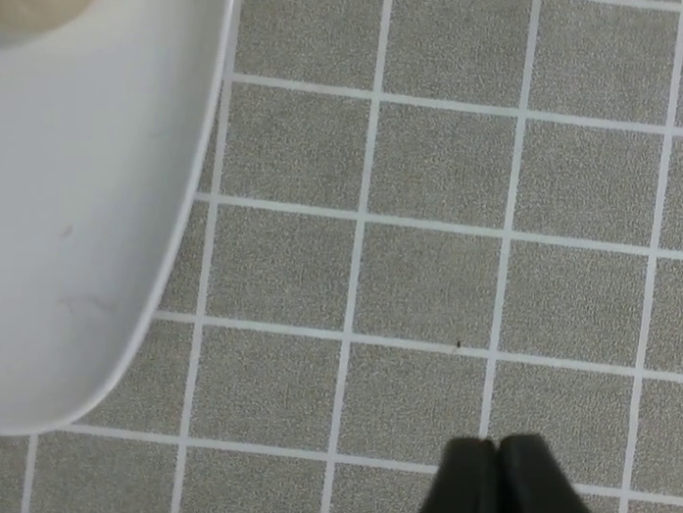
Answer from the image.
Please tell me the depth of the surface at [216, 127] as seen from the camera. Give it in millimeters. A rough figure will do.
304 mm
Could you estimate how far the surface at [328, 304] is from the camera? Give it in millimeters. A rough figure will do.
298 mm
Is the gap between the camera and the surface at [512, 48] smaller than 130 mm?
No
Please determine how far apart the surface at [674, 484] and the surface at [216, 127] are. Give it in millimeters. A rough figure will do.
193 mm
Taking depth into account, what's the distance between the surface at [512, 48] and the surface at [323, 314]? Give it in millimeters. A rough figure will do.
108 mm
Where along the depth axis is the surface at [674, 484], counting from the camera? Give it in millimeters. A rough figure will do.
282 mm
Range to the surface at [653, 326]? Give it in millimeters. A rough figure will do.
284 mm
